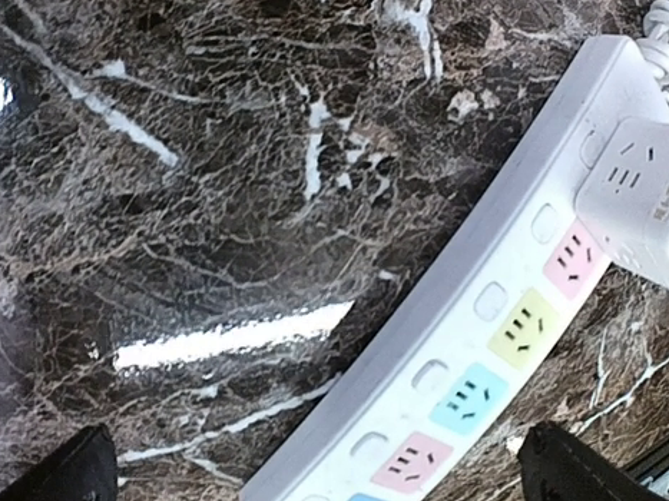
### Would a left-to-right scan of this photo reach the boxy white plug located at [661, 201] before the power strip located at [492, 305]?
No.

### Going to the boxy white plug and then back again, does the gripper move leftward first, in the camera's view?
No.

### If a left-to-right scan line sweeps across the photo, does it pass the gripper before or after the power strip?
Before.

